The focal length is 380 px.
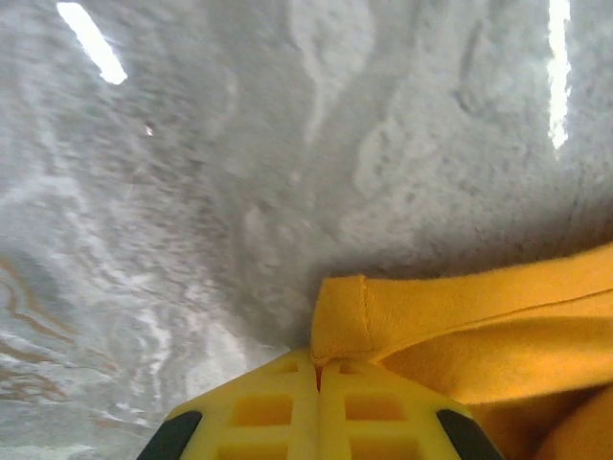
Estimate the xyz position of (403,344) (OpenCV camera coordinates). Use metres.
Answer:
(0.020, 0.025, 0.083)

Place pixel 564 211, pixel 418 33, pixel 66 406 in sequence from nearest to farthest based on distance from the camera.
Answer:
pixel 418 33
pixel 564 211
pixel 66 406

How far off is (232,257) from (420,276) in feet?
0.13

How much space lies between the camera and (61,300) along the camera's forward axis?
79 mm

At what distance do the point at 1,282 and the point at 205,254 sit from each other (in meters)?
0.04

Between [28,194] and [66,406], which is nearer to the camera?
[28,194]

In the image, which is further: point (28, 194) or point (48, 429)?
point (48, 429)

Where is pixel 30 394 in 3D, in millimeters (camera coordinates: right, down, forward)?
(-73, 43, 97)

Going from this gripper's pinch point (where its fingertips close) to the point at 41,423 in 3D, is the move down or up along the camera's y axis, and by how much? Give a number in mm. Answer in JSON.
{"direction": "down", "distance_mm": 19}

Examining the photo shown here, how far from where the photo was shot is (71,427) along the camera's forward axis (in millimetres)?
107

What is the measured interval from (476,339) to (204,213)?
67mm

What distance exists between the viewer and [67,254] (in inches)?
2.85

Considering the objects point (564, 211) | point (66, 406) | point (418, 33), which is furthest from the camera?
point (66, 406)

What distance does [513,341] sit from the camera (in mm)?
87

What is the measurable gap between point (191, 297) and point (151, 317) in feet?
0.04

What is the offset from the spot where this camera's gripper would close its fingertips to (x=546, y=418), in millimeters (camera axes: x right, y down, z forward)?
(66, 19, 14)

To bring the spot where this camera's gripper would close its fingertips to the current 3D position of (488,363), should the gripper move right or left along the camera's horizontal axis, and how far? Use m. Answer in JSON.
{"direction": "right", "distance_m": 0.041}

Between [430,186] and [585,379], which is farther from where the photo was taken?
[585,379]

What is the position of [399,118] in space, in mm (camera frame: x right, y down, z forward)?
(15, -18, 62)

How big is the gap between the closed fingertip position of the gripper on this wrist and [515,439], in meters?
0.07

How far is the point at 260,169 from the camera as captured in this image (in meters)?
0.07

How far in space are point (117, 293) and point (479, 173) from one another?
0.251 feet

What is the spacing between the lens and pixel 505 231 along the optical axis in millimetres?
77

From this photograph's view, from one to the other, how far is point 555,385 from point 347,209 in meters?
0.07

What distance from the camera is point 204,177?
65 mm

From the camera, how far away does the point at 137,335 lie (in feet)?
0.28

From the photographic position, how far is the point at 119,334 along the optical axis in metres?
0.09
